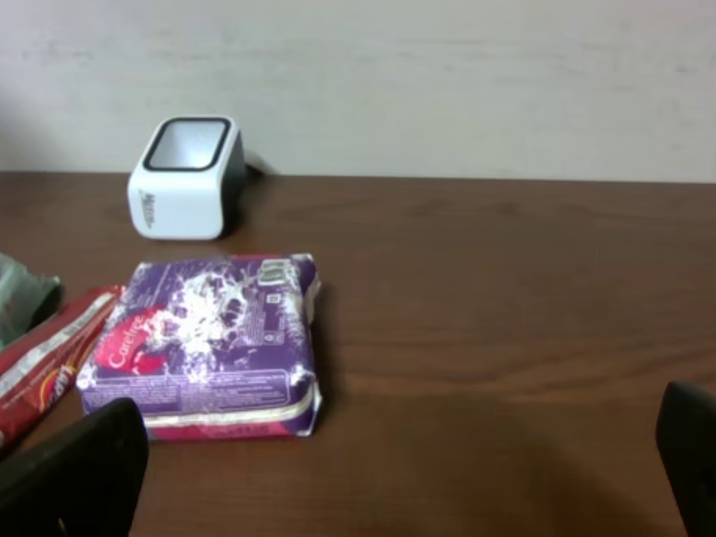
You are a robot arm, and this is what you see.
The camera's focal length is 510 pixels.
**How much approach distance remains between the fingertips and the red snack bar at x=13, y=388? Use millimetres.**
161 mm.

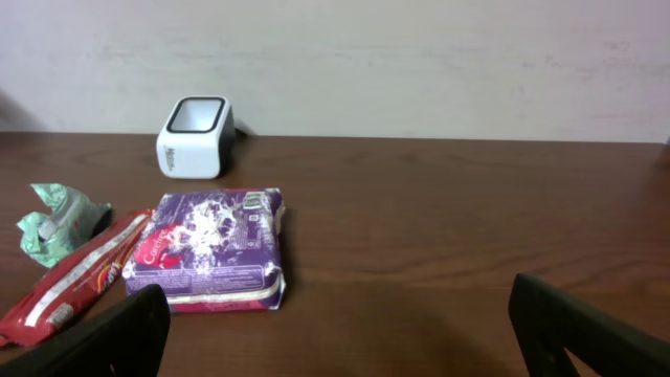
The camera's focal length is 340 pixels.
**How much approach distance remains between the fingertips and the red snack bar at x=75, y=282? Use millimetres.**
156 mm.

